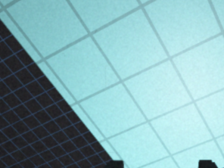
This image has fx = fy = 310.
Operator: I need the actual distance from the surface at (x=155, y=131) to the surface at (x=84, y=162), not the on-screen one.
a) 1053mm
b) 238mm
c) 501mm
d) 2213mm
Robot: a)
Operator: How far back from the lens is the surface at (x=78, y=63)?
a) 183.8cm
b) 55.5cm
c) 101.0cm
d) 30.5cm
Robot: d)
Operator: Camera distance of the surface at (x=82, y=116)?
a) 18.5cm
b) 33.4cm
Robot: b)
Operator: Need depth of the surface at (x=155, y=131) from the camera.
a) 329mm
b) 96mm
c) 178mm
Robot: a)
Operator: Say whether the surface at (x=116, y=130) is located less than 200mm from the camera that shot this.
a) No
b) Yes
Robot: a)
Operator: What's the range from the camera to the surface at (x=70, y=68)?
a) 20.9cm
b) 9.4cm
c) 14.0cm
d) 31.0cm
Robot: d)
